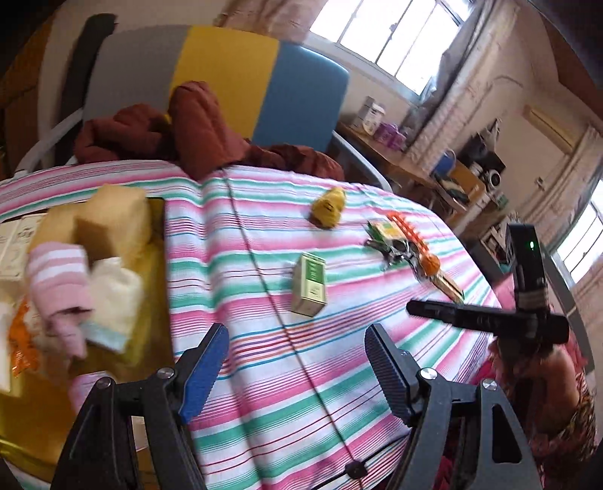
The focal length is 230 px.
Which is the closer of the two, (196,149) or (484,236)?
(196,149)

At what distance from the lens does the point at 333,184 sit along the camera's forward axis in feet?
1.759

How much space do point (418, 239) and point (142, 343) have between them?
59.7cm

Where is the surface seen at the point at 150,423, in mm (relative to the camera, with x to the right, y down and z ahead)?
(-42, 47, 46)

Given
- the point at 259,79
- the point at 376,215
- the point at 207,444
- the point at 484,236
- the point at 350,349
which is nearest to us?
the point at 207,444

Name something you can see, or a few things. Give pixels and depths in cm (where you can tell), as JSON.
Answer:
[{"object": "striped worktop", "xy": [302, 377], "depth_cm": 20.3}, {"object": "pink-red patterned sleeve", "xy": [585, 420]}, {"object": "yellow tray", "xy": [150, 309], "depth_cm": 18.5}, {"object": "green box", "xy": [309, 285], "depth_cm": 24.9}]

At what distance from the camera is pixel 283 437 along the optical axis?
0.155 meters

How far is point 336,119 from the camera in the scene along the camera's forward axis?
2.995 feet

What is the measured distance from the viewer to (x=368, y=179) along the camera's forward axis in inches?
31.89

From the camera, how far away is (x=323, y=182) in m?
0.519

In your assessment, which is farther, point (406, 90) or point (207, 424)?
point (406, 90)

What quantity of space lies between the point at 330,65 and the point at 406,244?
86.7cm

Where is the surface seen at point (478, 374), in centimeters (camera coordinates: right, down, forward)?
(34.6, 21.1, 29.9)

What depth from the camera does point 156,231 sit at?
233mm

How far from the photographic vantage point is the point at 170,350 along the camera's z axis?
17.3 centimetres

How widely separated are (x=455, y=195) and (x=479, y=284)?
129.7cm

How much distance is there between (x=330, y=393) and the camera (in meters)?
0.200

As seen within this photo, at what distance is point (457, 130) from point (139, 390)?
196.6 centimetres
